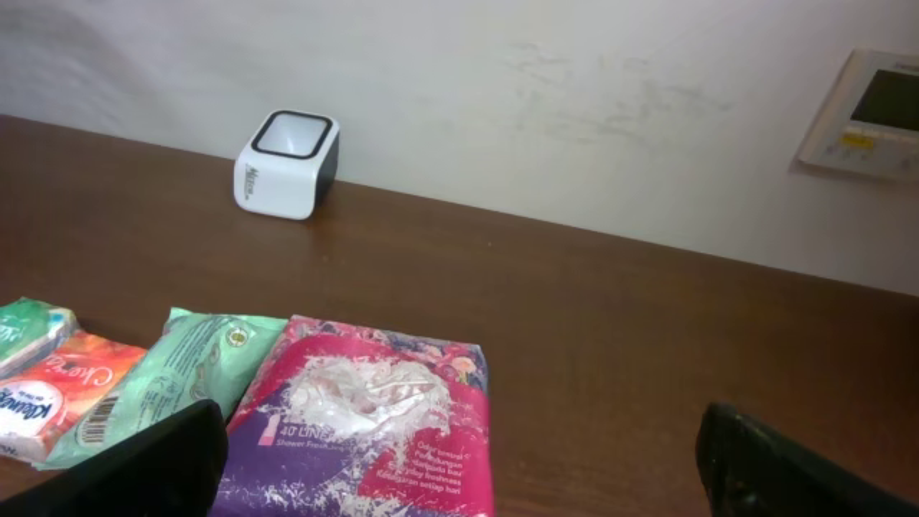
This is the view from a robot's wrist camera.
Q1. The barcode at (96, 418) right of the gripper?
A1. nope

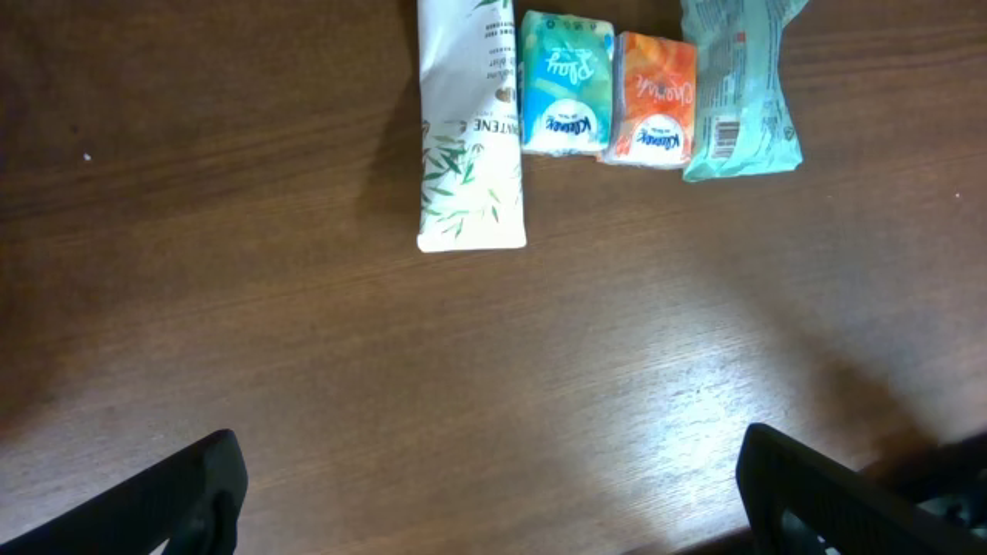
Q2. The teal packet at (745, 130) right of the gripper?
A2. yep

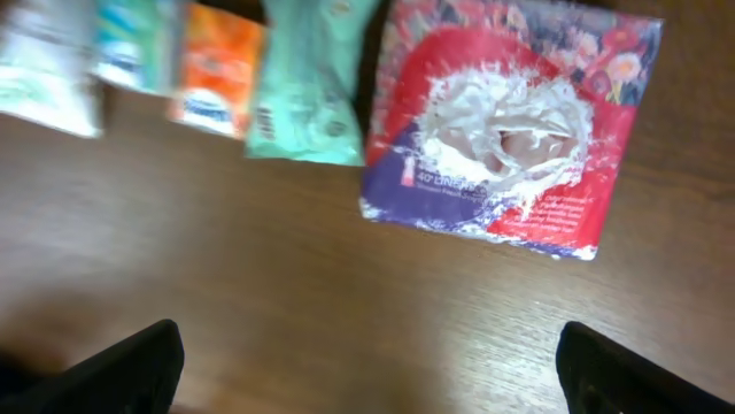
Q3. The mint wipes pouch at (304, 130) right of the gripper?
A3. nope

